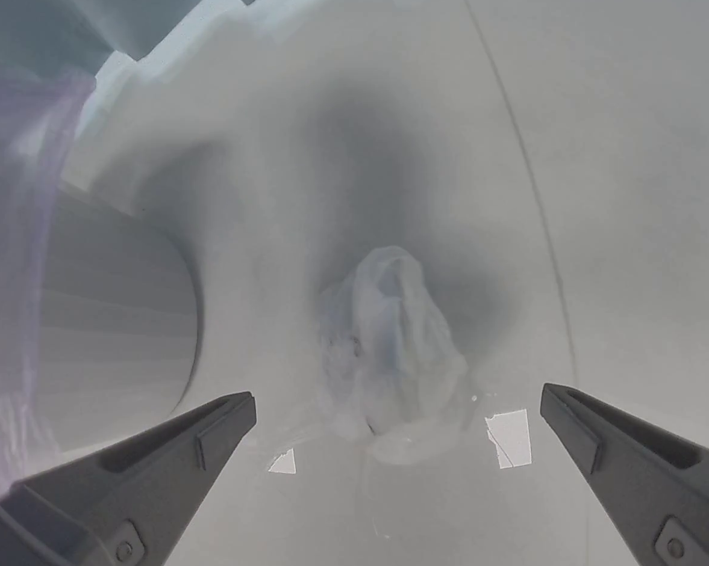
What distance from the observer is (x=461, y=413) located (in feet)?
0.557

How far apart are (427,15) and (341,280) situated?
272 mm

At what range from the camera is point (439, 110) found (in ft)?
0.693

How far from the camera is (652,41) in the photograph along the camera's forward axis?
0.510ft

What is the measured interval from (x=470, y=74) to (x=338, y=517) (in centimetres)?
34.4

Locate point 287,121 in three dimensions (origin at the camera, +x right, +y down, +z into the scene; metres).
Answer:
(-0.063, -0.140, 0.253)

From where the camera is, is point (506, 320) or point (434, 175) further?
point (434, 175)

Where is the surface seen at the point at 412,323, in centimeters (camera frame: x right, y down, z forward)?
(2.1, 1.5, 11.2)

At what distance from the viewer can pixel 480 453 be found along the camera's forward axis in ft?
0.542

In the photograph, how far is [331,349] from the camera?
0.533 ft

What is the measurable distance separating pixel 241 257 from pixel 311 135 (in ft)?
0.377

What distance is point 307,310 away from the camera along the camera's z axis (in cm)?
21.5

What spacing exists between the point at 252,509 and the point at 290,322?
14.3 centimetres

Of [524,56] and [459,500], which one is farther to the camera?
[524,56]

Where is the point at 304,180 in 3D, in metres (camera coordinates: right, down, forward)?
(-0.040, -0.079, 0.236)

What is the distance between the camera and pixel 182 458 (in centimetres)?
6.2

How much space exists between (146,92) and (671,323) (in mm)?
579

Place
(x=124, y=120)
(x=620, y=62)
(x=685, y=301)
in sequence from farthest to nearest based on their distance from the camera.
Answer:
1. (x=124, y=120)
2. (x=620, y=62)
3. (x=685, y=301)

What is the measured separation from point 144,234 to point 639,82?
0.417m

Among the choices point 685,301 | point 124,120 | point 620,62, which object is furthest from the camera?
point 124,120

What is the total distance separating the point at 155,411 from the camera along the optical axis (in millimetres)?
207

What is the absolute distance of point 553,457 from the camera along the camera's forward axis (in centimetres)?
15.1
